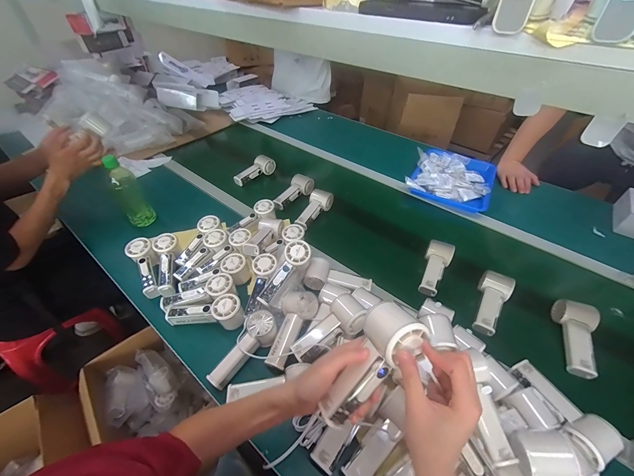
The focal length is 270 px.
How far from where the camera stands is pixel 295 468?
42.0 centimetres

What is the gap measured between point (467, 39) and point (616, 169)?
1498 mm

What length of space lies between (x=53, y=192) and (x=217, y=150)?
2.511ft

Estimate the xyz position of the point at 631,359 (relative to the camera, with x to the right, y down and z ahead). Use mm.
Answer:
(748, 289, 654)

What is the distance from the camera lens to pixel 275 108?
135.6 cm

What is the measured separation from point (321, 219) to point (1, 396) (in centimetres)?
150.0

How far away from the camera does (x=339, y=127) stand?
1400 millimetres

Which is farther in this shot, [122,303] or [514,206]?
[122,303]

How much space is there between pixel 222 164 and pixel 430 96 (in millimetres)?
1542

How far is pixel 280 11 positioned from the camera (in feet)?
1.351

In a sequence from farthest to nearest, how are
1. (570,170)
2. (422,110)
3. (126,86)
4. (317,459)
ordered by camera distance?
(422,110) → (570,170) → (126,86) → (317,459)

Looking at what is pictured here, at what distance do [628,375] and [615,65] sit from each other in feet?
2.390

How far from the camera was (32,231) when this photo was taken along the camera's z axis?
67.1 cm

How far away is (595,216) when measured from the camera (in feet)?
2.803

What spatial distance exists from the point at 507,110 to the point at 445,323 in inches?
96.92

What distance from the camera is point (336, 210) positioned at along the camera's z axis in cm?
95.2

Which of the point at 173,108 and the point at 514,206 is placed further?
the point at 173,108

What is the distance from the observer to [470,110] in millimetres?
2337

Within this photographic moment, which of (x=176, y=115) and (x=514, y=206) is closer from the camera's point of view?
(x=514, y=206)

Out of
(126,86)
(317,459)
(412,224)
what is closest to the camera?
(317,459)

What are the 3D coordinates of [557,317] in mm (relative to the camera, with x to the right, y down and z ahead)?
(515, 169, 588)

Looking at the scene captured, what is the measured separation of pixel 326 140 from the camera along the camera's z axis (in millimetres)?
1437

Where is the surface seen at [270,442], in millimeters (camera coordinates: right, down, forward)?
(-76, 331, 445)
